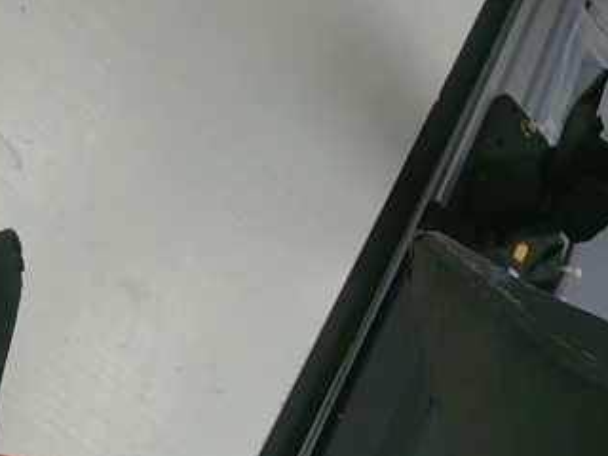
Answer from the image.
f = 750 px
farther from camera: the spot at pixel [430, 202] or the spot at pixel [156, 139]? Farther: the spot at pixel [430, 202]
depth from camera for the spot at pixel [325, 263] Close to 48.8 centimetres.
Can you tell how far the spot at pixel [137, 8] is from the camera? About 42.5 centimetres.
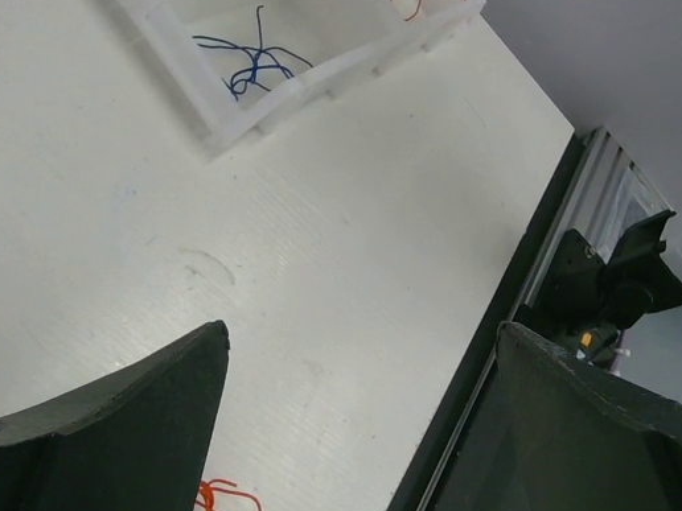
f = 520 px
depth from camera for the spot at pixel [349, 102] Close to 49.9 centimetres.
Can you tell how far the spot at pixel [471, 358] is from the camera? About 48.7 centimetres.
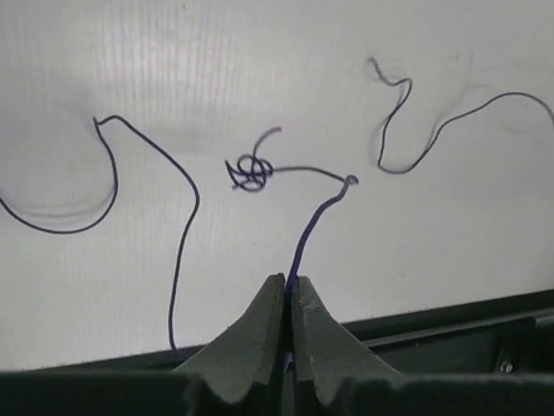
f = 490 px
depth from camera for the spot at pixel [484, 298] Close to 50.7 centimetres.
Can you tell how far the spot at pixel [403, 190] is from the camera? About 41.1 centimetres.
